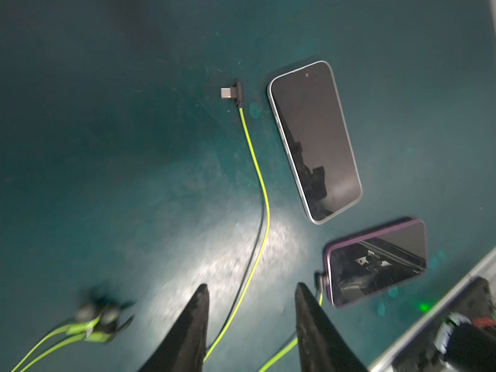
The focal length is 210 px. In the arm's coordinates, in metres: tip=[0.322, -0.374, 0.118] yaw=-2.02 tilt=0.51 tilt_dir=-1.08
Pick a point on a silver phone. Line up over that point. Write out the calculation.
Silver phone: pixel (314, 142)
Where the gripper would land: (216, 229)
Gap right in the image ≈ 0.099 m
Gap up in the image ≈ 0.078 m
Image right, in the arm's axes = (cos(yaw), sin(yaw)) = (cos(-2.02), sin(-2.02)) = (-0.434, -0.901)
Image up, in the arm's axes = (-sin(yaw), cos(yaw)) = (0.901, -0.434)
Move = gap right · image right + gap up · image up = 0.099 · (-0.434, -0.901) + 0.078 · (0.901, -0.434) = (0.027, -0.123) m
Target = tip + move = (0.322, -0.374) + (0.027, -0.123) = (0.349, -0.497) m
Distance to move = √(0.027² + (-0.123)²) = 0.126 m
Lined up already (within 0.02 m)? 0.126 ≥ 0.02, so no
